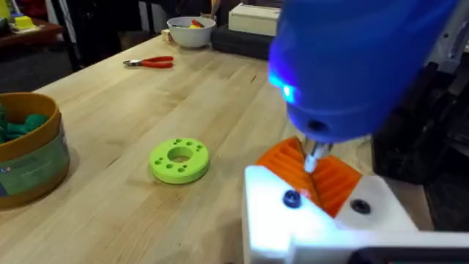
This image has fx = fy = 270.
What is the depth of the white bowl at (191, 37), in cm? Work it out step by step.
True size: about 12.5 cm
Edges: (170, 31), (211, 31)
Apparent size = 211 - 170 = 41 px
Depth = focal length * true size / apparent size = 270 * 12.5 / 41 = 82.3 cm
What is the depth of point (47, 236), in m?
0.308
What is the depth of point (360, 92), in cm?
7.0
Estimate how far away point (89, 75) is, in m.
0.668
